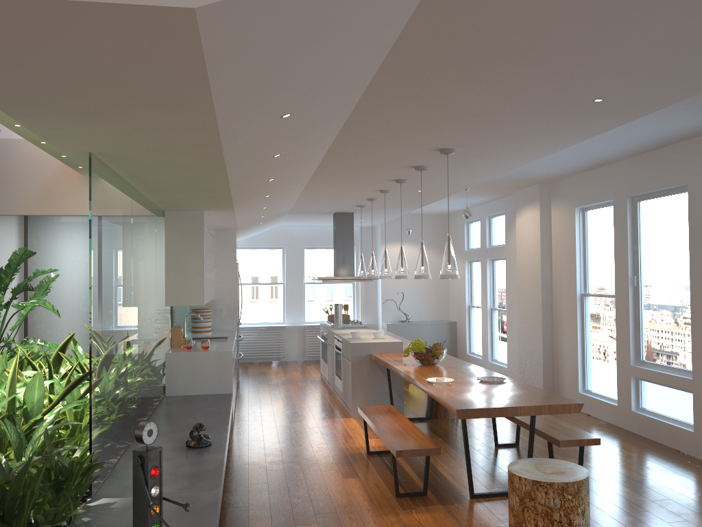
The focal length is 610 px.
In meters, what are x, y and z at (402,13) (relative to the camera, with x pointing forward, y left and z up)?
(2.20, -0.19, 0.90)

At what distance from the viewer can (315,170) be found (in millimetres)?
5486

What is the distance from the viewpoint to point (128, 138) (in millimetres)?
3060

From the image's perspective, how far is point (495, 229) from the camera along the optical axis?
9.50 metres

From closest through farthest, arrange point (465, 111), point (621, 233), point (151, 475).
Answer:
point (151, 475) < point (465, 111) < point (621, 233)

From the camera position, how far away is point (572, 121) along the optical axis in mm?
3845

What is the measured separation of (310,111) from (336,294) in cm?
869

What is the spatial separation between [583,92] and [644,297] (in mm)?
3402

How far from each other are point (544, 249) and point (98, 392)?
18.8 feet

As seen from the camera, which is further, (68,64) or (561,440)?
(561,440)

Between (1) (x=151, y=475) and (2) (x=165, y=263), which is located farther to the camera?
(2) (x=165, y=263)

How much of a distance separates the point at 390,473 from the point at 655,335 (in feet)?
9.58

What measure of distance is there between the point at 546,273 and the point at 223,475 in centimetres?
509

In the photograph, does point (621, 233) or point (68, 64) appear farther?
point (621, 233)

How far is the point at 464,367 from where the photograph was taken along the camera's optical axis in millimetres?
5692

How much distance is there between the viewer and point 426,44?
2.54m

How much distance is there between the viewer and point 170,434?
15.3ft

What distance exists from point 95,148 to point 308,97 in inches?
49.2

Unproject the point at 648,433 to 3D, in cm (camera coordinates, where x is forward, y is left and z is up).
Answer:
(578, -282, -161)

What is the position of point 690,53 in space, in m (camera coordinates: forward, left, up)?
(2.67, -1.49, 0.92)

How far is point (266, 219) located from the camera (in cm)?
872

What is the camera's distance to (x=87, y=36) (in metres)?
1.77

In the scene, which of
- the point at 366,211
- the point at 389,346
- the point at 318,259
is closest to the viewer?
the point at 389,346
